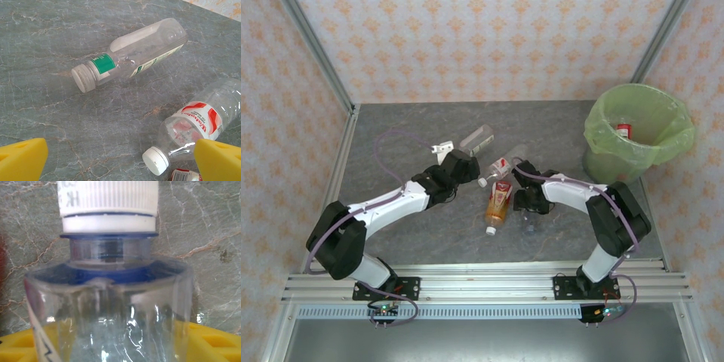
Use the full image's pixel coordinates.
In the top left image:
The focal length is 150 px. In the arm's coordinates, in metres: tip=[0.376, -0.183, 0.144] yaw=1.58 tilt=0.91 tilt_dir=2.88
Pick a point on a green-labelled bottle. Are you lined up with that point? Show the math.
Green-labelled bottle: pixel (132, 57)
Where the gripper would land, going straight down: (91, 150)
Error right in the picture ≈ 0.043 m
Error up in the picture ≈ 0.130 m
Picture right, in the arm's axes = (cos(yaw), sin(yaw)) = (cos(1.58), sin(1.58)) = (-0.009, 1.000)
Picture up, in the arm's axes = (-sin(yaw), cos(yaw)) = (-1.000, -0.009)
Move = error right × picture right + error up × picture up = 0.043 × (-0.009, 1.000) + 0.130 × (-1.000, -0.009) = (-0.130, 0.042) m
Goal = tip + move = (0.376, -0.183) + (-0.130, 0.042) = (0.246, -0.141) m
Length of the move = √((-0.130)² + 0.042²) = 0.137 m
Lined up (within 0.02 m)? 0.137 ≥ 0.02, so no
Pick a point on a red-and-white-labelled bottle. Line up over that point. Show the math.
Red-and-white-labelled bottle: pixel (199, 121)
Where the gripper would land, going straight down: (91, 150)
Error right in the picture ≈ 0.135 m
Error up in the picture ≈ 0.037 m
Picture right, in the arm's axes = (cos(yaw), sin(yaw)) = (cos(1.58), sin(1.58)) = (-0.009, 1.000)
Picture up, in the arm's axes = (-sin(yaw), cos(yaw)) = (-1.000, -0.009)
Move = error right × picture right + error up × picture up = 0.135 × (-0.009, 1.000) + 0.037 × (-1.000, -0.009) = (-0.038, 0.135) m
Goal = tip + move = (0.376, -0.183) + (-0.038, 0.135) = (0.338, -0.048) m
Length of the move = √((-0.038)² + 0.135²) = 0.140 m
Lined up already (within 0.02 m)? 0.140 ≥ 0.02, so no
